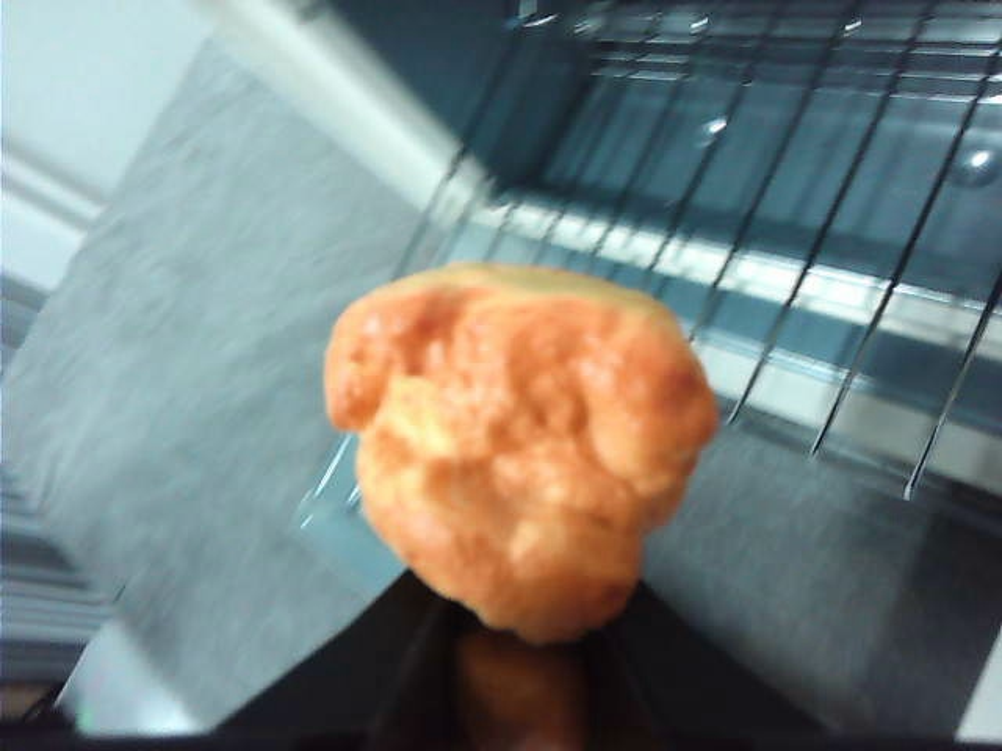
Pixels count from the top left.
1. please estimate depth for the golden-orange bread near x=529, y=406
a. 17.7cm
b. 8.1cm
b.
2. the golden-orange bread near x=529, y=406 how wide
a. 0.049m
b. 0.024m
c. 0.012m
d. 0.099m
a.
